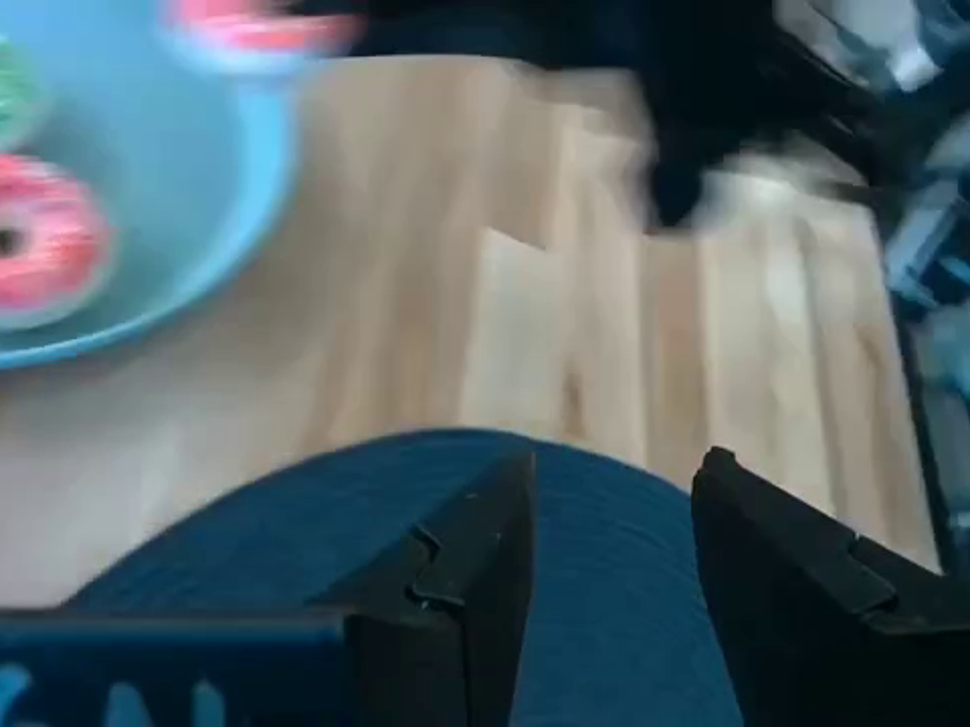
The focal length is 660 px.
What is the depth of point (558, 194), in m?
0.305
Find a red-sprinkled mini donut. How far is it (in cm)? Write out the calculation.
Location: (11, 231)
Opposite edges: (14, 156), (14, 328)
Apparent size = 328 - 156 = 172 px
True size ~ 4.6 cm
Depth = focal length * true size / apparent size = 660 * 4.6 / 172 = 17.7 cm
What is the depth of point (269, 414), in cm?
20.2
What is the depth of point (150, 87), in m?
0.213
